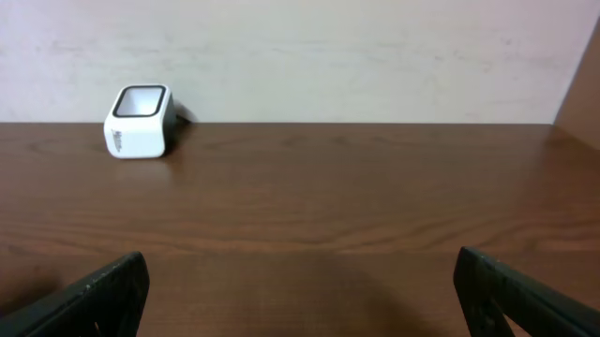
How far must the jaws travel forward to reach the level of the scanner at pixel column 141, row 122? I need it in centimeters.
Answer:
36.8 cm.
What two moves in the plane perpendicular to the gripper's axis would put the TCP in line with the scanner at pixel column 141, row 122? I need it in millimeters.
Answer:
237 mm left and 56 mm down.
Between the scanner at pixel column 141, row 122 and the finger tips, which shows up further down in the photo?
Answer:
The finger tips.
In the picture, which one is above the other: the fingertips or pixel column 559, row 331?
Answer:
The fingertips.
